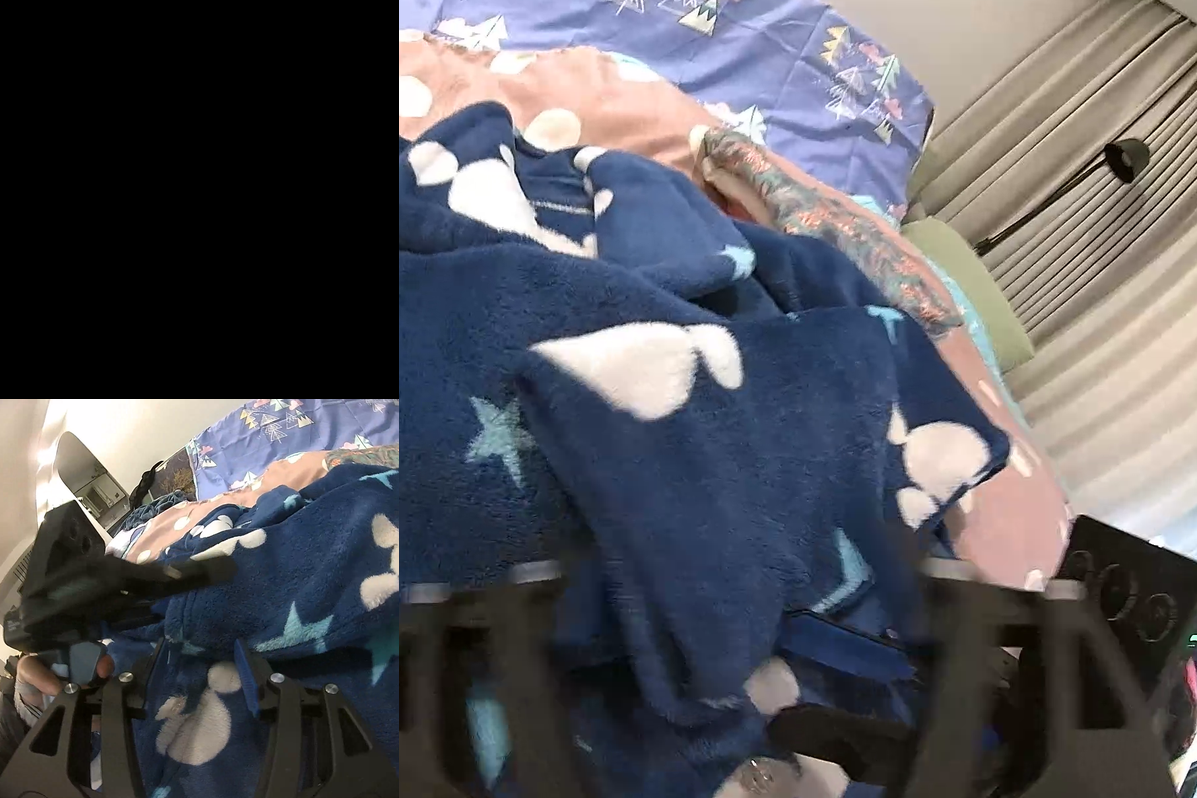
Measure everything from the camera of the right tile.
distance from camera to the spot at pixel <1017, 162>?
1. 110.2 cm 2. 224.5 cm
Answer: 1.
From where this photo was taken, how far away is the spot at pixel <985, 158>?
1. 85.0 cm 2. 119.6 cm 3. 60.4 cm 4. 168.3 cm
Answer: 2.
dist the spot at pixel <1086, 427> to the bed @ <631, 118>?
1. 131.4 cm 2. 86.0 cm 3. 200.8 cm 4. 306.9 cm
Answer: 1.
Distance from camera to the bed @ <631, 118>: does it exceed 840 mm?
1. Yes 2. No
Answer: 2.
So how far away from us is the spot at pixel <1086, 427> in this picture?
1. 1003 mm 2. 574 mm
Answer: 1.
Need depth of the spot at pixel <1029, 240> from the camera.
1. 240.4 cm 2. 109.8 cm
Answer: 2.
